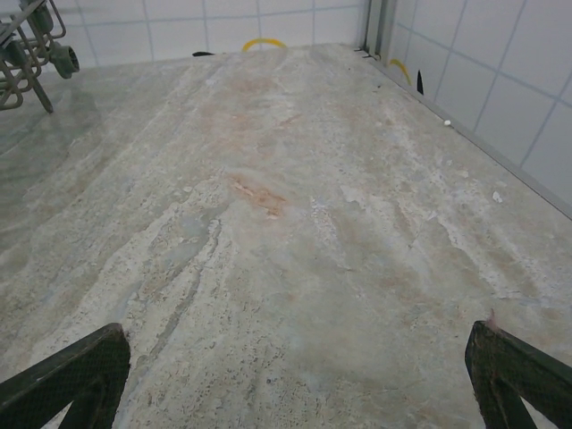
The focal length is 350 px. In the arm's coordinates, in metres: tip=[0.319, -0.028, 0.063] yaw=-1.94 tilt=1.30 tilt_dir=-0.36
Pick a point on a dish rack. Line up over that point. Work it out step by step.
Dish rack: pixel (24, 54)
Where the gripper would land: (298, 418)
Error right in the picture ≈ -0.204 m
Error up in the picture ≈ 0.226 m
Picture right, in the arm's axes = (cos(yaw), sin(yaw)) = (cos(-1.94), sin(-1.94)) = (-0.361, -0.933)
Picture up, in the arm's axes = (-sin(yaw), cos(yaw)) = (0.933, -0.361)
Move = error right × picture right + error up × picture up = -0.204 × (-0.361, -0.933) + 0.226 × (0.933, -0.361) = (0.285, 0.109) m
Target = tip + move = (0.319, -0.028) + (0.285, 0.109) = (0.604, 0.081) m
Distance to move = √(0.285² + 0.109²) = 0.305 m
Lined up to begin with (within 0.02 m)? 0.305 ≥ 0.02, so no
